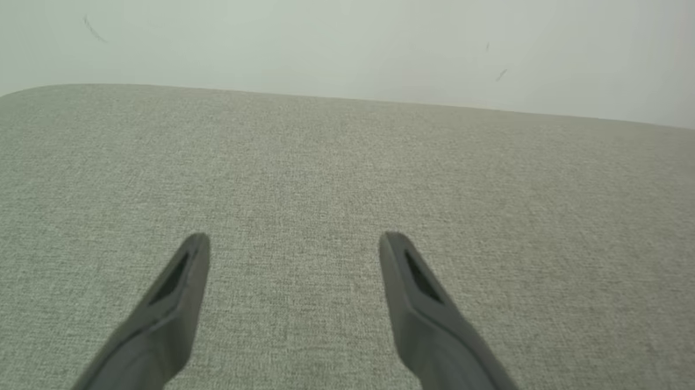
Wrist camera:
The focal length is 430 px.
Q1. What's the range from the camera to the spot at x=179, y=311?
A1. Roughly 78 mm.

Q2. depth of the spot at x=177, y=359
A2. Roughly 79 mm.

Q3. How far into the scene is the spot at x=71, y=53, counting from the camera?
A3. Roughly 507 mm.

Q4. Which is closer: the spot at x=655, y=90, the spot at x=481, y=180?
A4. The spot at x=481, y=180.

Q5. How far away does the spot at x=37, y=81 sit from the point where this was shot?
A5. Roughly 515 mm.

Q6. What is the direct line distance between the spot at x=179, y=311 and the spot at x=71, y=53?
A6. Roughly 569 mm.

Q7. Report the depth value at the spot at x=496, y=34.
A7. Roughly 575 mm.

Q8. what's the real distance the spot at x=177, y=359 to the spot at x=481, y=180
A8. Roughly 252 mm.

